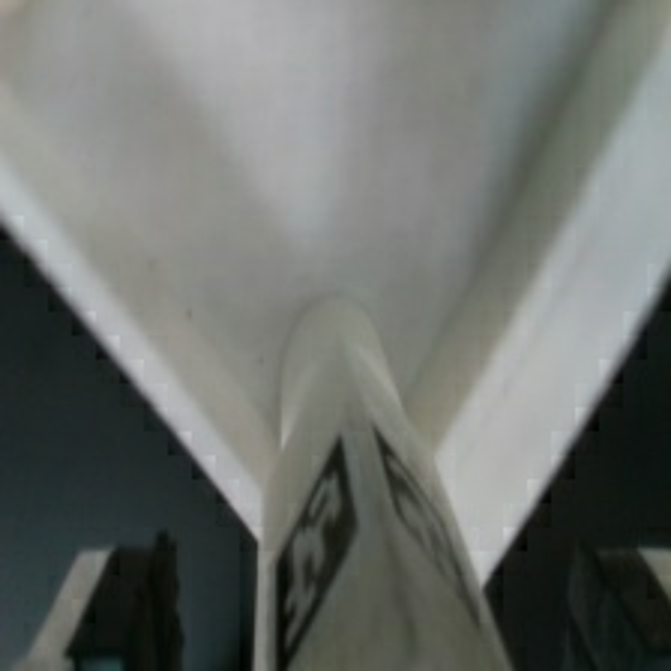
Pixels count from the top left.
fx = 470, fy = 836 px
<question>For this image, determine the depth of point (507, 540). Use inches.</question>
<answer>5.2</answer>
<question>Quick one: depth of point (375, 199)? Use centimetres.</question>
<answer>13.9</answer>
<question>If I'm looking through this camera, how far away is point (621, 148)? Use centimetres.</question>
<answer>12.3</answer>
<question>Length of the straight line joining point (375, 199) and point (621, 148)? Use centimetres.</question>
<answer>6.4</answer>
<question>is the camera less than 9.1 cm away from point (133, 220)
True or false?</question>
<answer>False.</answer>
